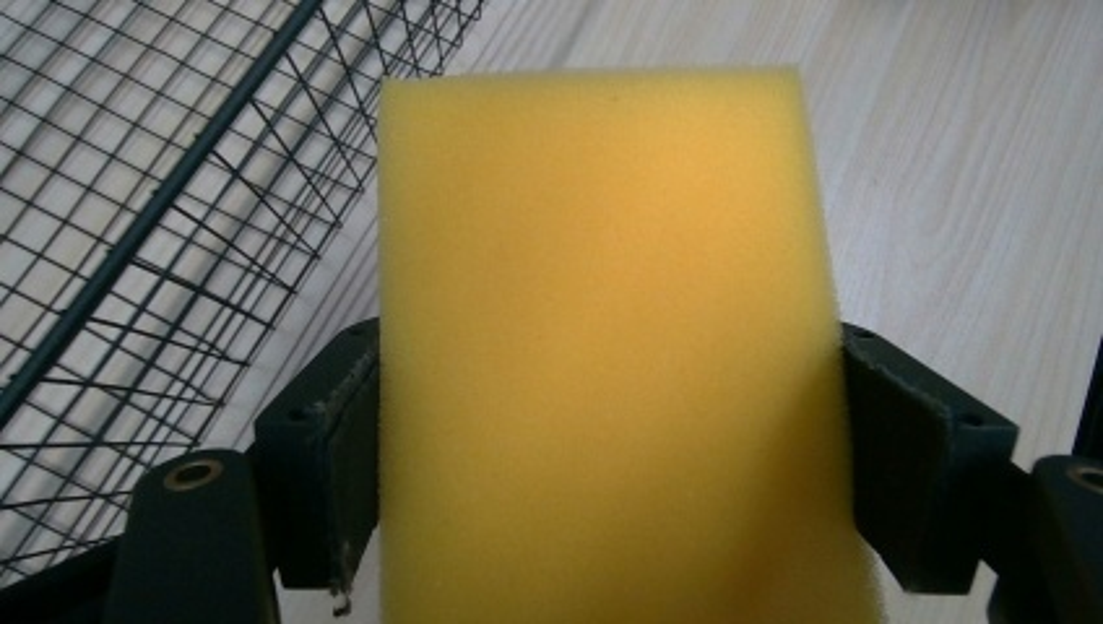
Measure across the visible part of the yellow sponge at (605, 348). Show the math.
Physical size ≈ 6.7 cm
Opposite edges: (384, 350), (839, 346)
Size in the image = √((839 - 384)² + (350 - 346)²) = 455 px
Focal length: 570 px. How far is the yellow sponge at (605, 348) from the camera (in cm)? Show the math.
Depth = focal length × physical size / size in the image = 570 × 6.7 / 455 = 8.4 cm
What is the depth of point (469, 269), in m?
0.081
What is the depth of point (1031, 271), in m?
0.204
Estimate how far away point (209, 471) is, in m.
0.065
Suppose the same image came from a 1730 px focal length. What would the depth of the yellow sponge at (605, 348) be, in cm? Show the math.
Depth = focal length × physical size / size in the image = 1730 × 6.7 / 455 = 25.5 cm
